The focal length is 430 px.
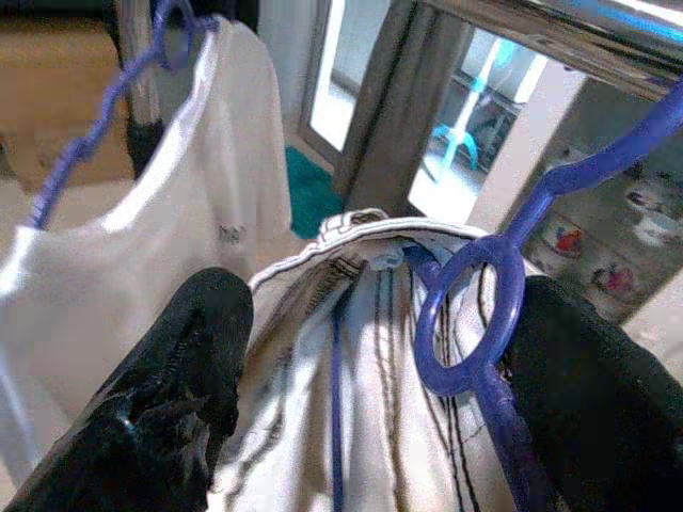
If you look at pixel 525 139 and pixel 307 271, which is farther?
pixel 525 139

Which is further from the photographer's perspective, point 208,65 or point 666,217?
point 666,217

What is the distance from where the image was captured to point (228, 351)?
8.1cm

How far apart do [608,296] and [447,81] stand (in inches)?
23.21

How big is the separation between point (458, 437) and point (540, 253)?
80.7 cm

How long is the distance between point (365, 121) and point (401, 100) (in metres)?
0.139

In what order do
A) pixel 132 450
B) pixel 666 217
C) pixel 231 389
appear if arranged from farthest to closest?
pixel 666 217 → pixel 231 389 → pixel 132 450

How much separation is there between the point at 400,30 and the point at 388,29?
3.3 cm

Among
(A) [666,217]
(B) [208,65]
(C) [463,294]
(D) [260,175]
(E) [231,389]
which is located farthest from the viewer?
(A) [666,217]

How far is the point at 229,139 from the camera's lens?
1.146ft

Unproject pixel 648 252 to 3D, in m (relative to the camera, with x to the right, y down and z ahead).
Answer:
(0.471, -0.003, 0.651)

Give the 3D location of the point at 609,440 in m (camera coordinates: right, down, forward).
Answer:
(0.041, 0.028, 0.064)

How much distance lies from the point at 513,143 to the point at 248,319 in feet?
2.214

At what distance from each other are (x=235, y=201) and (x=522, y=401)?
1.123 ft

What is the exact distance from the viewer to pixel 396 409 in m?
0.113

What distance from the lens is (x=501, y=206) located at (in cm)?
72.4

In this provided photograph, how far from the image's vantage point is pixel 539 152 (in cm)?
65.0

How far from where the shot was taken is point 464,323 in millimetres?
104

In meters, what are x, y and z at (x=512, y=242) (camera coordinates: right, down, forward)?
(0.037, -0.002, 0.092)

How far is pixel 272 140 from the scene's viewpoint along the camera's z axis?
17.01 inches

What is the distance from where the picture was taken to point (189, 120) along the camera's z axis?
298mm

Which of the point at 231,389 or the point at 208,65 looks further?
the point at 208,65

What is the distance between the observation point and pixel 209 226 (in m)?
0.369
